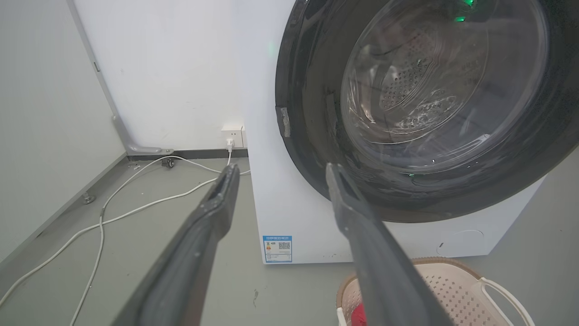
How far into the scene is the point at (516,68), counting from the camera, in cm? Close to 32.8 cm.
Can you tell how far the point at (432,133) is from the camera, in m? 0.427 m, roughly.
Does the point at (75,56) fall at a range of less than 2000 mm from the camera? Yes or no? yes
